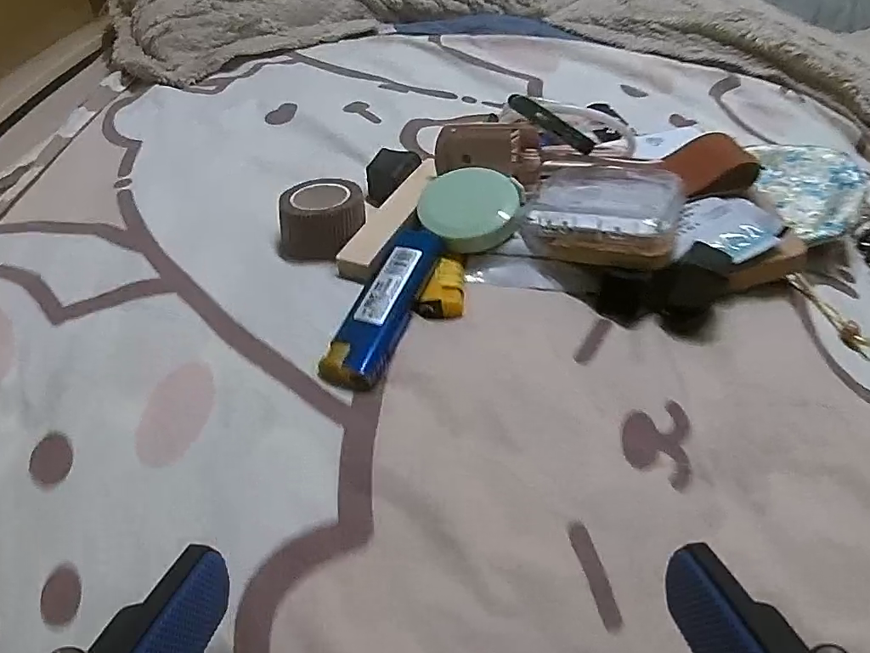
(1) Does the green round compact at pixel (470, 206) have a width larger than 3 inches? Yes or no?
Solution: no
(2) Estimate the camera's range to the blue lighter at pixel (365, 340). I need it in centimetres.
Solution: Estimated at 19.9 centimetres.
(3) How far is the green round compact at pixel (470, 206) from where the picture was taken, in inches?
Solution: It's 9.3 inches away.
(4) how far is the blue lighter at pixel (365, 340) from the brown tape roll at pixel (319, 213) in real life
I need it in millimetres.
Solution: About 70 millimetres, straight-line.
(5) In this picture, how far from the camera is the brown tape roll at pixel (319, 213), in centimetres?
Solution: It's roughly 22.1 centimetres from the lens.
